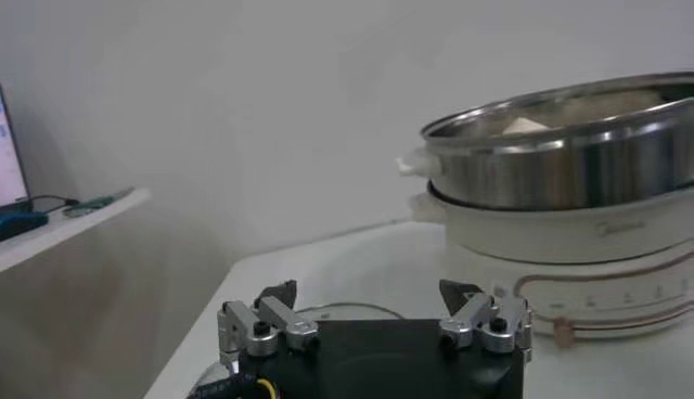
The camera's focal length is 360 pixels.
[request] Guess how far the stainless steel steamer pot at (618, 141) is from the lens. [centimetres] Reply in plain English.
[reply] 28.1 cm.
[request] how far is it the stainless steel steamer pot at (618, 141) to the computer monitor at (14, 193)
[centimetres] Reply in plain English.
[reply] approx 95.1 cm
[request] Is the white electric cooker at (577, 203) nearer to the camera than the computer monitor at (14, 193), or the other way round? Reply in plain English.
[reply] The closer one is the white electric cooker.
